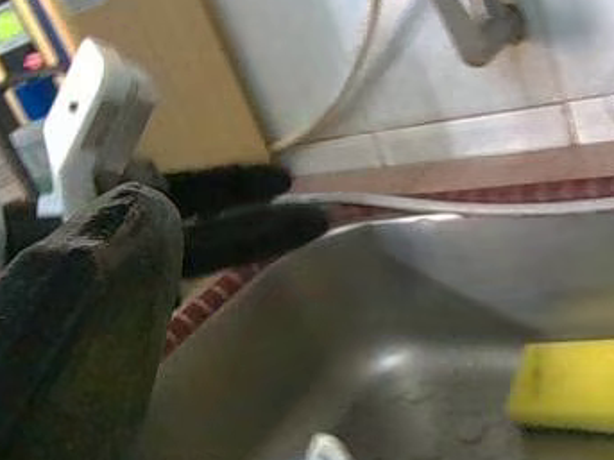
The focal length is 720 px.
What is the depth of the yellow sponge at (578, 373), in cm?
53.2
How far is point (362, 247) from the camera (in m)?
0.631
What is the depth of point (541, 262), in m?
0.542
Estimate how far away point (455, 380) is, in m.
0.620
